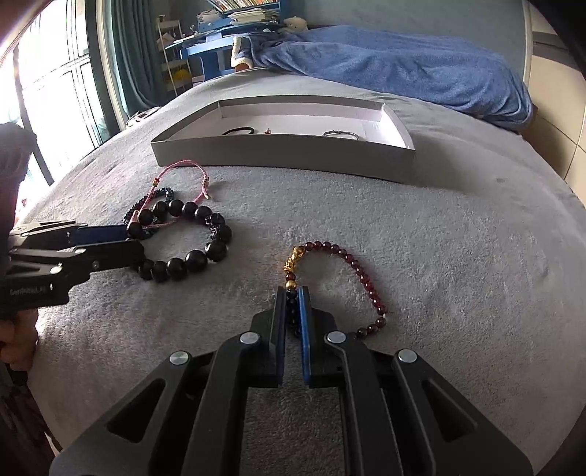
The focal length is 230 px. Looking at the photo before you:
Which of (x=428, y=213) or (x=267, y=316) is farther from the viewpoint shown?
(x=428, y=213)

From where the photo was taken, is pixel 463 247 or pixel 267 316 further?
pixel 463 247

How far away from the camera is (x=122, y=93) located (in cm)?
117.0

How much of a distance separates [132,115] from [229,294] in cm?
210.8

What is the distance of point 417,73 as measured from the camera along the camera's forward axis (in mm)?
596

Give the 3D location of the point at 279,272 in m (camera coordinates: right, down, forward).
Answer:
(-0.006, 0.019, 0.134)

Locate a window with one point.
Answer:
(47, 74)

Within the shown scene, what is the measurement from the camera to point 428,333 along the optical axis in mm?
99

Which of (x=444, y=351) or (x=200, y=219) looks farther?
(x=200, y=219)

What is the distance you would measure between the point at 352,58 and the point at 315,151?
2.854ft

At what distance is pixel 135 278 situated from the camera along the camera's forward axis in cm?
13.1

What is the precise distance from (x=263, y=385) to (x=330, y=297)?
0.215ft

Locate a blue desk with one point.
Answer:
(219, 41)

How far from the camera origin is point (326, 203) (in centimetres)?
17.7

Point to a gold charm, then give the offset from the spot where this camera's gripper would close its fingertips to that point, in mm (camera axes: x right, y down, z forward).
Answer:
(295, 257), offset (2, -26, 8)

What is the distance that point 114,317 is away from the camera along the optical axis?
108mm

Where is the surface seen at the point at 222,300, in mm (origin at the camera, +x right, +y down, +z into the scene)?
(-38, 34, 121)

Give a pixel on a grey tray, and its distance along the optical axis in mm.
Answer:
(278, 160), 209 mm

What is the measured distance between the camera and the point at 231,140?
19.9cm

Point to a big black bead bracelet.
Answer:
(190, 234)

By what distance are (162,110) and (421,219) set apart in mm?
677

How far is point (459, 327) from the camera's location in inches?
3.85
